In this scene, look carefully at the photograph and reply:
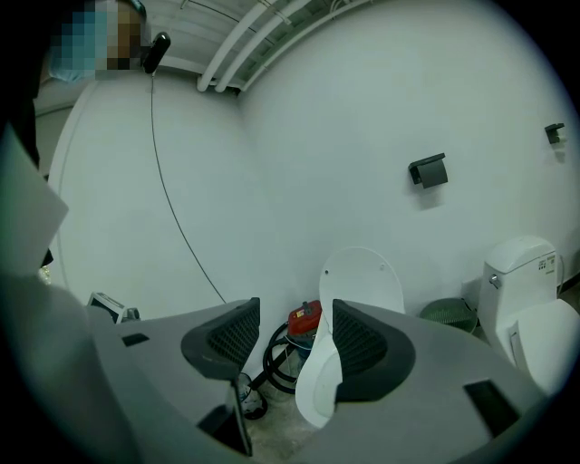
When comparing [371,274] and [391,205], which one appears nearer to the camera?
[371,274]

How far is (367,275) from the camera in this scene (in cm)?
51.3

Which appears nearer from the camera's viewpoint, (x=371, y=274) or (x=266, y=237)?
(x=371, y=274)

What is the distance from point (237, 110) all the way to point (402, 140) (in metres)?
1.638

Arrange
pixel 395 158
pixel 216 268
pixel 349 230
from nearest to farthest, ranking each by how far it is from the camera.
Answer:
pixel 395 158
pixel 216 268
pixel 349 230

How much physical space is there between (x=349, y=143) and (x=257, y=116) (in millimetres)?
976

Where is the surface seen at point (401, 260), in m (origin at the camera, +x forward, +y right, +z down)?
(0.674, 0.650, 0.169)

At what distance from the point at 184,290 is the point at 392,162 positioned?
4.319ft

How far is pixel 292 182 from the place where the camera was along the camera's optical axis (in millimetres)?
1031

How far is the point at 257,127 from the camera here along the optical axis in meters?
1.114

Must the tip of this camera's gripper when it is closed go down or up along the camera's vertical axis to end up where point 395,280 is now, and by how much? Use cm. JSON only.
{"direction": "down", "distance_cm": 13.1}

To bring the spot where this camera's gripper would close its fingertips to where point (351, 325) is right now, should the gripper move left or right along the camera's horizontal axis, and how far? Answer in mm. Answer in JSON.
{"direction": "right", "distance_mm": 46}

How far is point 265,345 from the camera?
83.5 cm

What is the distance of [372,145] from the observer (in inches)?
25.00

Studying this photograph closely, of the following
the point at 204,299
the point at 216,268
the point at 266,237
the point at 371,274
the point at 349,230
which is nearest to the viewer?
the point at 371,274

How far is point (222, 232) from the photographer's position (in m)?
0.844

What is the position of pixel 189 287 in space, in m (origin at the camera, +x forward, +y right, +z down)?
(0.616, -0.554, 0.304)

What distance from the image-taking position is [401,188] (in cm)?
60.4

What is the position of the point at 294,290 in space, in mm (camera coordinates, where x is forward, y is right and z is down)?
(1220, 31, 546)

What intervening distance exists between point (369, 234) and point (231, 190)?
0.999m

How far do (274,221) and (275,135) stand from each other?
2.481 feet

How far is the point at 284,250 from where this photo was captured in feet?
4.039

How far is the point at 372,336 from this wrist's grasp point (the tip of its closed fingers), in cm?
7.1

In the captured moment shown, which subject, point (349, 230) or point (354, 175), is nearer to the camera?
point (354, 175)

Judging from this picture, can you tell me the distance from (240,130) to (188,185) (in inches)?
34.02

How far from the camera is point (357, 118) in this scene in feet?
2.080

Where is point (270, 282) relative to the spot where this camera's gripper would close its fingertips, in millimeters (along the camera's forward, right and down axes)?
(934, -160, 346)
